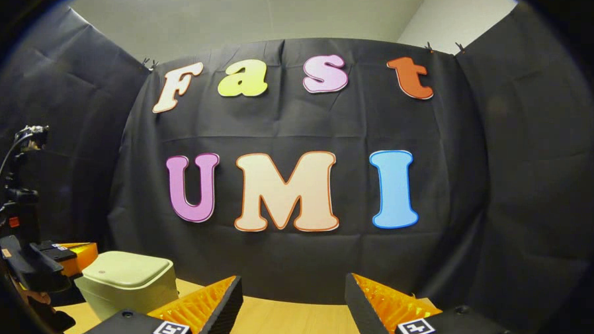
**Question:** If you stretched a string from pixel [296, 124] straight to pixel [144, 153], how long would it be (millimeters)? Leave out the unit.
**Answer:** 781

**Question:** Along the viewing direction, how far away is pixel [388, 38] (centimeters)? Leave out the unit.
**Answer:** 193.1

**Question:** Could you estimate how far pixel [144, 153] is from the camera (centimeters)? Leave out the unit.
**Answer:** 87.3

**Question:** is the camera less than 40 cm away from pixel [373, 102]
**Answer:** no

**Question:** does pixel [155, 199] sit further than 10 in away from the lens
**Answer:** yes

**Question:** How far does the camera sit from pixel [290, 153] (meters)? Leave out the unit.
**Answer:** 0.779

